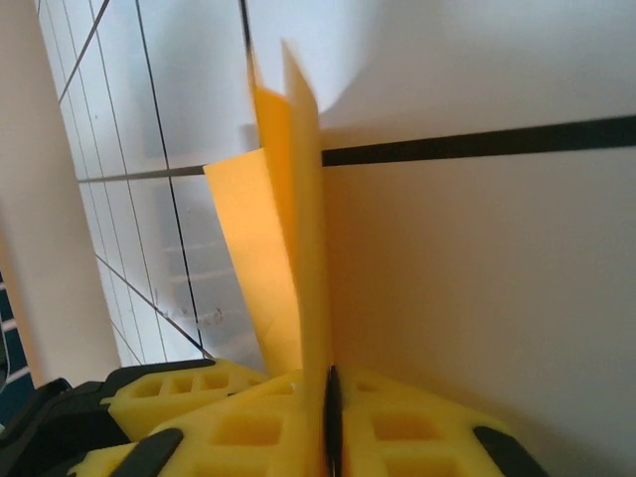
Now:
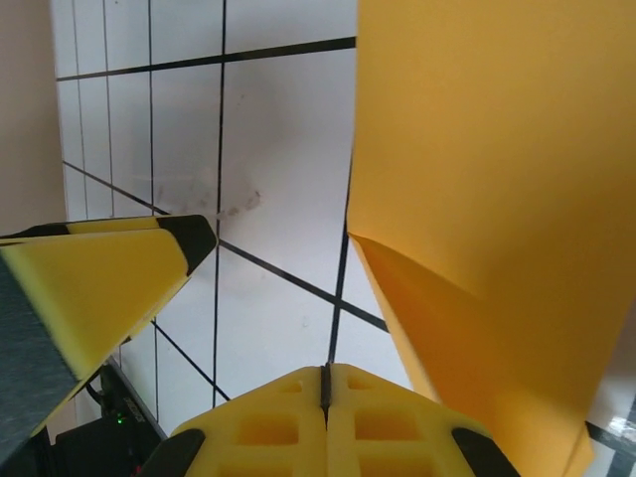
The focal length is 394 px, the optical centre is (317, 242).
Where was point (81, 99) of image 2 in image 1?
[95, 204]
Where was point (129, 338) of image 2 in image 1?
moved
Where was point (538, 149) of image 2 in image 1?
[442, 306]
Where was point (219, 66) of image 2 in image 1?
[168, 180]
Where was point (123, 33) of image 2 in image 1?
[105, 144]
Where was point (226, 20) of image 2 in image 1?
[163, 136]
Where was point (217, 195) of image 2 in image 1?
[192, 305]
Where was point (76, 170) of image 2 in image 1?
[103, 263]
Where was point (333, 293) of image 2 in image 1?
hidden
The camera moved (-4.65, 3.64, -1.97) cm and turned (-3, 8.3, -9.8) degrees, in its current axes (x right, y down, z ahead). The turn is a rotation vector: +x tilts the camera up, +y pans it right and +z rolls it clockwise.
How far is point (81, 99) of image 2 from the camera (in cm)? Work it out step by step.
Same point in image 1: (95, 204)
Lens distortion: small
Without the rotation = (95, 204) rotated by (3, -8.3, 9.8) degrees = (23, 132)
Parallax in x = 23 - 81 = -58 px
Pixels from centre = 23 - 317 = -294 px
Depth = (focal length · move right - pixels from centre · move ahead) / parallax = (394 · (-4.65) - (-294) · (-1.97)) / (-58) = (-1832.1 - 579.18) / (-58) = -2411.28 / (-58) = 41.6 cm
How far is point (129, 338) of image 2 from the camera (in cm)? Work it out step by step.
Same point in image 1: it moved, so can't triangulate
Estimated depth ≈ 11.1 cm
